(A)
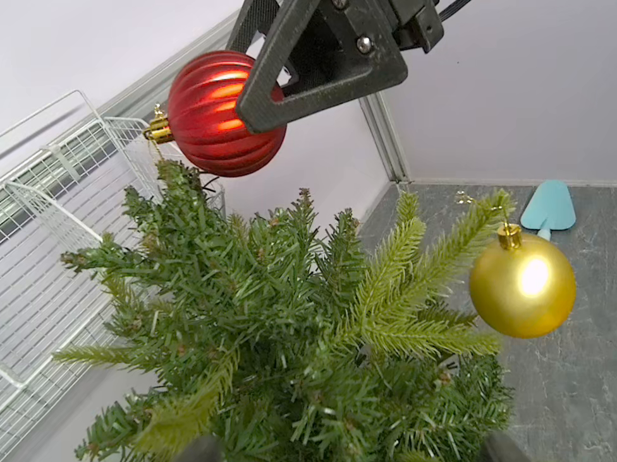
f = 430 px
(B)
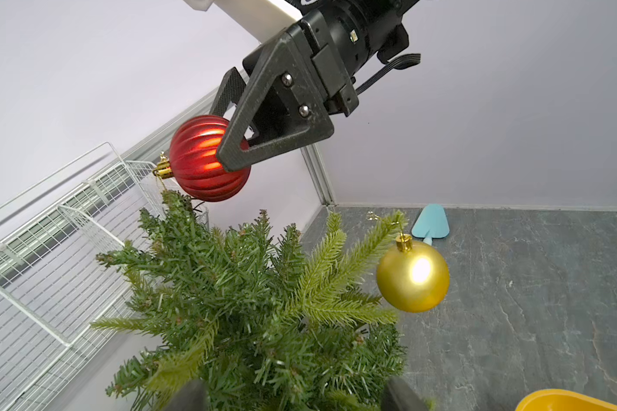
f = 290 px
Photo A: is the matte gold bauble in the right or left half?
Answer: right
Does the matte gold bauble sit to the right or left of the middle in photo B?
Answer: right
